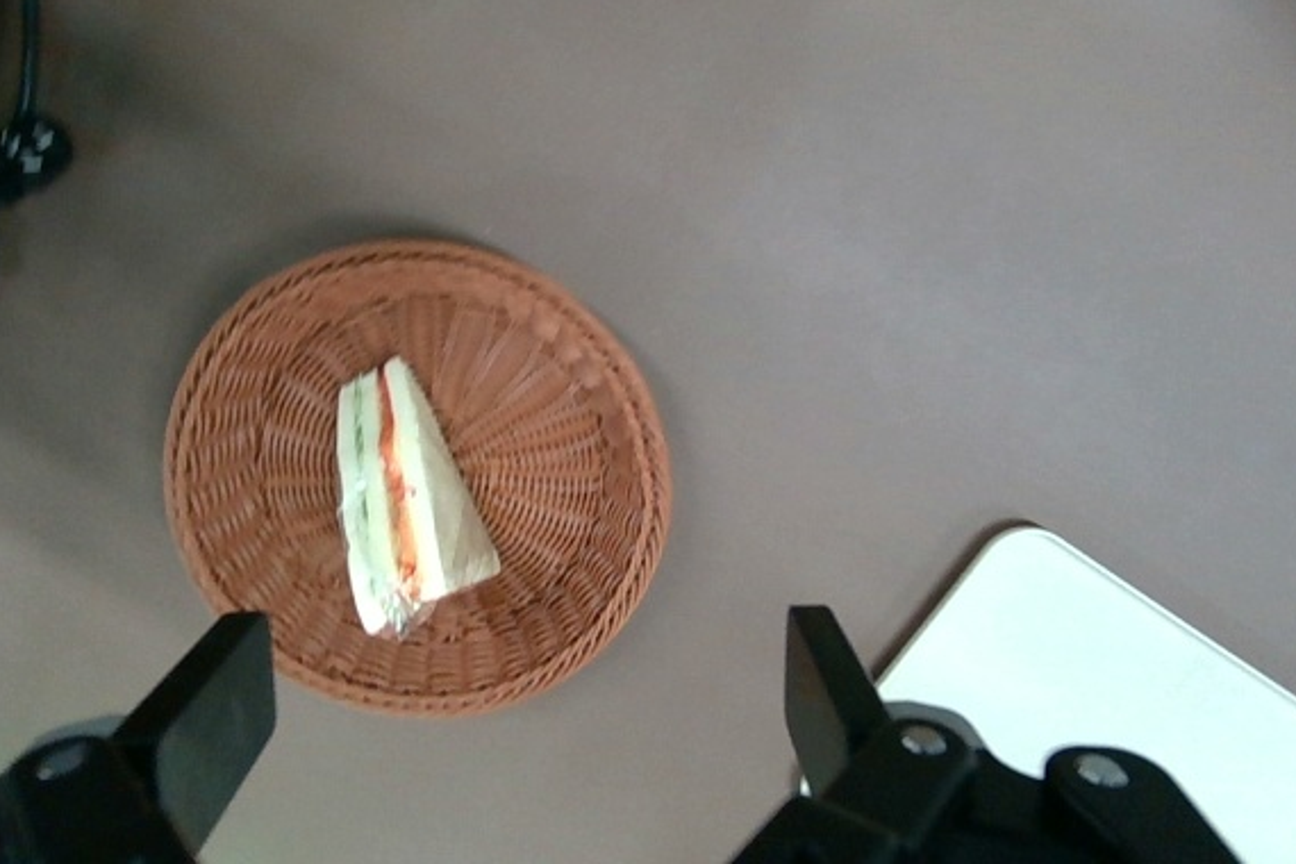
Q1. check: width of the sandwich < 0.04 m?
A1. No.

Q2. Need depth of the round reddish-brown basket from the camera. In m, please. Just the number.
A2. 0.552

Q3. Using depth, how far is the flat beige tray at pixel (x=1149, y=694) from the sandwich at pixel (x=405, y=501)? In m, please. Just the number.
A3. 0.525

Q4. Let me know the depth of the sandwich. In m, please. Just the number.
A4. 0.471

